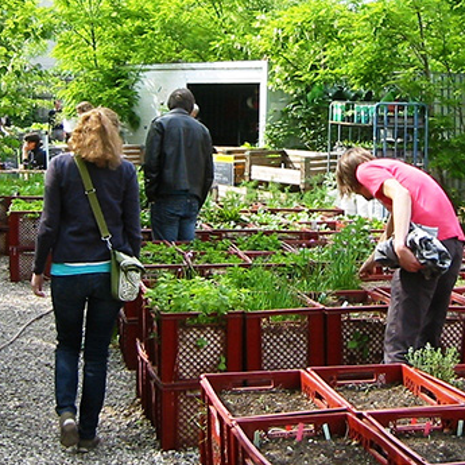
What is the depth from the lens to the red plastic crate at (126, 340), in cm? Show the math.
Edge pixels: (126, 309), (125, 367)
True size across the view ~ 37.2 cm
Size in pixels = sqrt((126 - 125)**2 + (367 - 309)**2) = 58 px
Focal length ~ 1100 px
Distance = focal length * true size / size in pixels = 1100 * 37.2 / 58 = 705.5 cm
